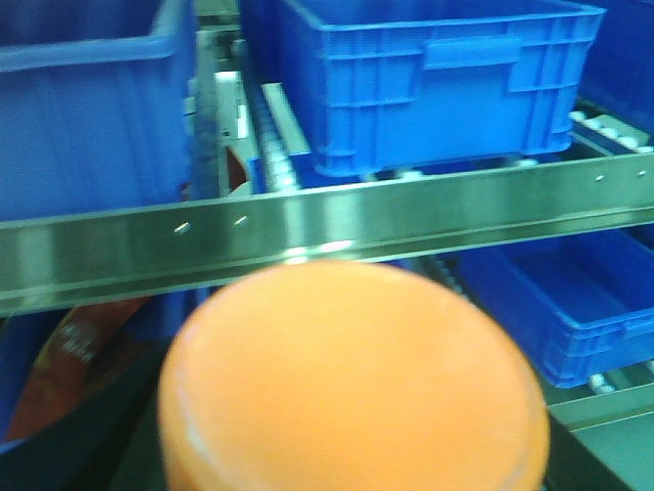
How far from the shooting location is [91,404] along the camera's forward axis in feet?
0.290

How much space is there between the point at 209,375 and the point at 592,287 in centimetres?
121.6

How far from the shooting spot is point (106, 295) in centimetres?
50.2

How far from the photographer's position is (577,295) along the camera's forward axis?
1101mm

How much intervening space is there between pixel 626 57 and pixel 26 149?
800 millimetres

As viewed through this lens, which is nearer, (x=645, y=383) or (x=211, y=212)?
(x=211, y=212)

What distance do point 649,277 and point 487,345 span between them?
1.109m

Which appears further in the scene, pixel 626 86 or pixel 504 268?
pixel 504 268

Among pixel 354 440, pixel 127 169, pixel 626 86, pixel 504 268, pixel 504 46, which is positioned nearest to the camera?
pixel 354 440

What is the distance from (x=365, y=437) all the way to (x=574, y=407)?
1.177 m

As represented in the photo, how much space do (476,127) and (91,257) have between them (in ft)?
1.464

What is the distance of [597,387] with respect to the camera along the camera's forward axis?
1045 millimetres

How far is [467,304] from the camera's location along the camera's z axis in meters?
0.097

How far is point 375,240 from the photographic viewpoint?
558mm

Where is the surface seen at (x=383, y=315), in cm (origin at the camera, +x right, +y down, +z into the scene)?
(1.3, 1.7, 9.1)

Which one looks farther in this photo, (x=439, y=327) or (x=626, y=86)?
(x=626, y=86)

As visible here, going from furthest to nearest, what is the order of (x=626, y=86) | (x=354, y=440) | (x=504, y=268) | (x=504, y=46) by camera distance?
(x=504, y=268) → (x=626, y=86) → (x=504, y=46) → (x=354, y=440)

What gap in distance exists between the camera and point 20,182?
17.97 inches

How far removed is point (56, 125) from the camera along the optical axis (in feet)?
1.446

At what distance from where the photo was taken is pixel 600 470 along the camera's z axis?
0.078m

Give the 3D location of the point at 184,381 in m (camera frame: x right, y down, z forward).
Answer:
(-0.020, 0.025, 0.080)

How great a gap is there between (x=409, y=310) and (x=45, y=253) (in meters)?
0.466

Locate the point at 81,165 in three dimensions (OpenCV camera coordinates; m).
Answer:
(-0.207, -0.050, 0.460)
